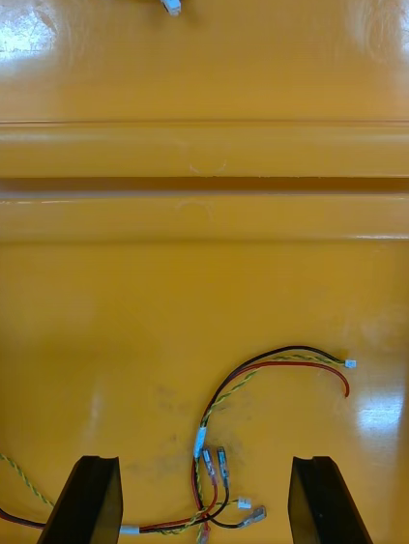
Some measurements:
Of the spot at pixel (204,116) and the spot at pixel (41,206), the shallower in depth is the spot at pixel (41,206).
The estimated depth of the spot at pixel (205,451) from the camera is 227 mm.
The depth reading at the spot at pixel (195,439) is 229 mm.
